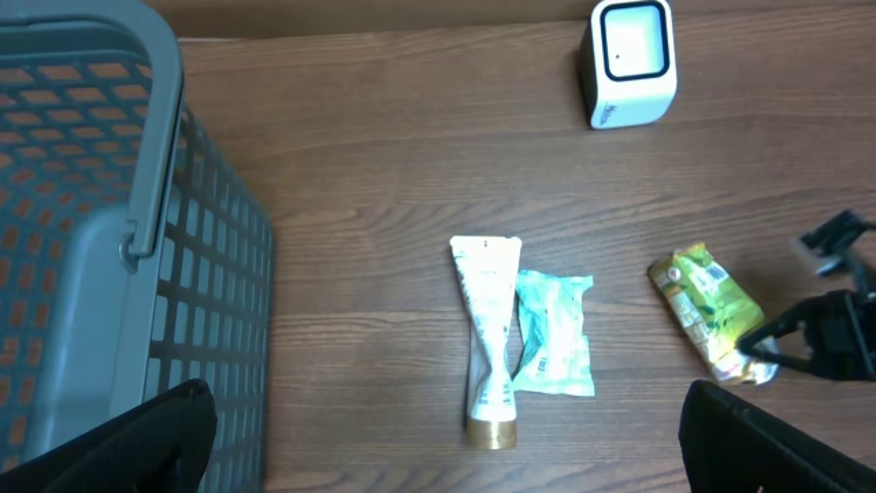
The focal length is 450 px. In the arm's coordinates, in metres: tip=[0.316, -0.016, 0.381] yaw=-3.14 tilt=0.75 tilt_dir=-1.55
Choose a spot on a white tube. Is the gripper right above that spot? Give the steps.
White tube: pixel (485, 254)
Spot straight below the gripper: (444, 387)
Offset right in the picture ≈ 0.041 m
Offset up in the picture ≈ 0.136 m
Picture right, in the arm's axes = (cos(yaw), sin(yaw)) = (cos(-3.14), sin(-3.14)) = (-1.000, -0.002)
Picture up, in the arm's axes = (-sin(yaw), cos(yaw)) = (0.002, -1.000)
Move = offset right × picture right + offset up × picture up = 0.041 × (-1.000, -0.002) + 0.136 × (0.002, -1.000) = (-0.041, -0.136) m
Target = tip + move = (0.316, -0.016) + (-0.041, -0.136) = (0.275, -0.152) m
Length of the move = √((-0.041)² + (-0.136)²) = 0.142 m
Lined up (within 0.02 m)? 0.142 ≥ 0.02, so no
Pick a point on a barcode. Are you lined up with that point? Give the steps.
Barcode: pixel (716, 271)
Spot straight below the gripper: (444, 387)
Offset right in the picture ≈ 0.268 m
Offset up in the picture ≈ 0.112 m
Picture right, in the arm's axes = (cos(yaw), sin(yaw)) = (cos(-3.14), sin(-3.14)) = (-1.000, -0.002)
Picture up, in the arm's axes = (-sin(yaw), cos(yaw)) = (0.002, -1.000)
Move = offset right × picture right + offset up × picture up = 0.268 × (-1.000, -0.002) + 0.112 × (0.002, -1.000) = (-0.268, -0.113) m
Target = tip + move = (0.316, -0.016) + (-0.268, -0.113) = (0.048, -0.129) m
Length of the move = √((-0.268)² + (-0.113)²) = 0.291 m
Lined up (within 0.02 m)? 0.291 ≥ 0.02, so no
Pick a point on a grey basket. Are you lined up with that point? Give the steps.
Grey basket: pixel (138, 240)
Spot straight below the gripper: (444, 387)
Offset right in the picture ≈ -0.157 m
Offset up in the picture ≈ 0.073 m
Picture right, in the arm's axes = (cos(yaw), sin(yaw)) = (cos(-3.14), sin(-3.14)) = (-1.000, -0.002)
Picture up, in the arm's axes = (-sin(yaw), cos(yaw)) = (0.002, -1.000)
Move = offset right × picture right + offset up × picture up = -0.157 × (-1.000, -0.002) + 0.073 × (0.002, -1.000) = (0.157, -0.073) m
Target = tip + move = (0.316, -0.016) + (0.157, -0.073) = (0.473, -0.089) m
Length of the move = √(0.157² + (-0.073)²) = 0.173 m
Lined up (within 0.02 m)? 0.173 ≥ 0.02, so no
